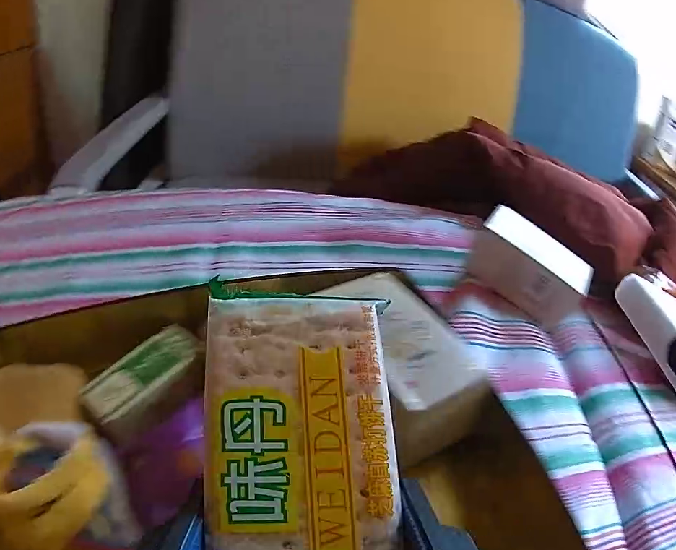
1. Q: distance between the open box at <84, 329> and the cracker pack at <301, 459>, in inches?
7.7
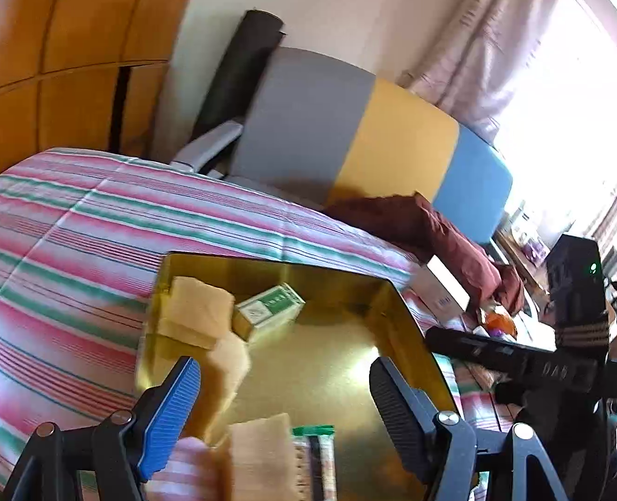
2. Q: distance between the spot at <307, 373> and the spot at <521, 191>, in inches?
60.6
